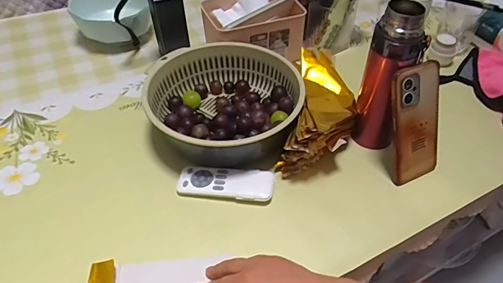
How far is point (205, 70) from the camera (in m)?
0.53
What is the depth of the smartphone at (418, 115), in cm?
50.9
